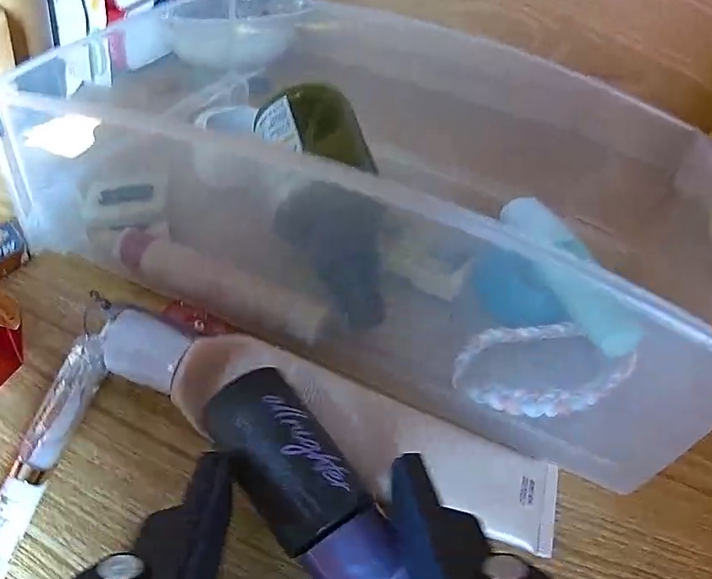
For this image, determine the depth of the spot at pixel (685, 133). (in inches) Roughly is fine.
8
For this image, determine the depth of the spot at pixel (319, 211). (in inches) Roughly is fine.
5
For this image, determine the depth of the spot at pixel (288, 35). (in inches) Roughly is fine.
10
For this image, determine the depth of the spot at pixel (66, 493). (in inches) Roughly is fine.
5
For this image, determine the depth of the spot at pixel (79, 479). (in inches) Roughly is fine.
5
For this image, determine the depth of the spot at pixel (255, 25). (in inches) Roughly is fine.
10
